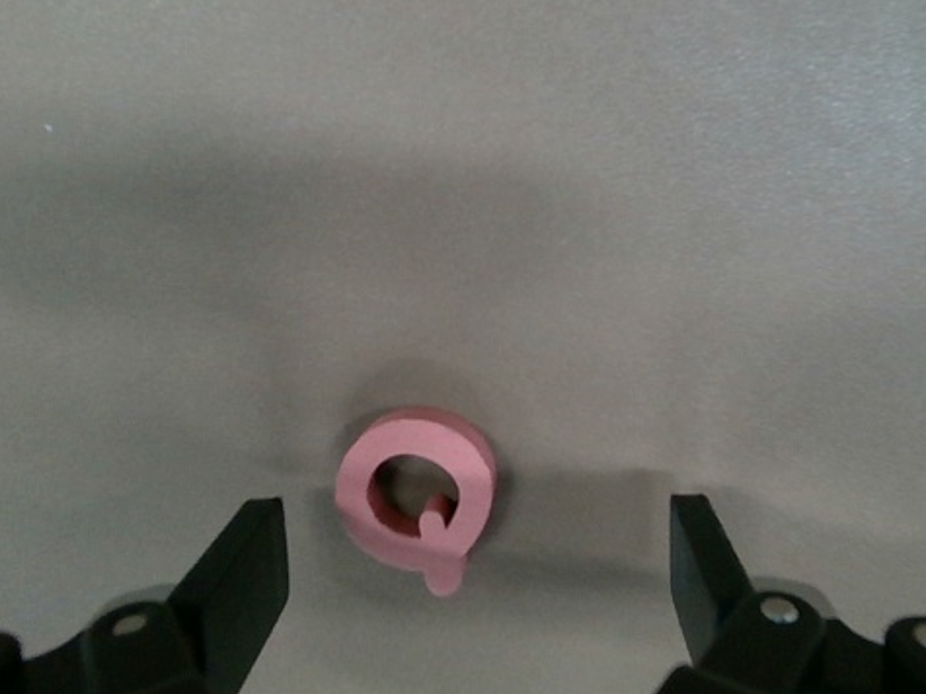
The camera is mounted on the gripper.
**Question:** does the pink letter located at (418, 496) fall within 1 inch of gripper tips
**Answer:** yes

